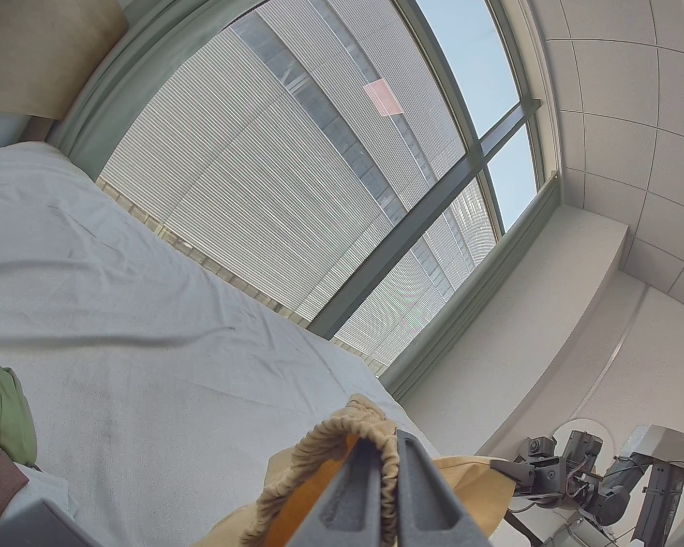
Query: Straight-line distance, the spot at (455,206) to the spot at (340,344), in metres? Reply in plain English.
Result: About 1.24 metres.
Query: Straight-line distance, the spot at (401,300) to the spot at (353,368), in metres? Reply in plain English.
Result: About 0.64 metres.
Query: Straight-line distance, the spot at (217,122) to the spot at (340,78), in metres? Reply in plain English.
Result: About 0.60 metres.
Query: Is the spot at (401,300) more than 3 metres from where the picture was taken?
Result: Nope.
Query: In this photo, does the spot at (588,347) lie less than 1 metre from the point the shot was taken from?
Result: Nope.
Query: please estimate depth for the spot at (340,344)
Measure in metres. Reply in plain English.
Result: Looks like 1.58 metres.
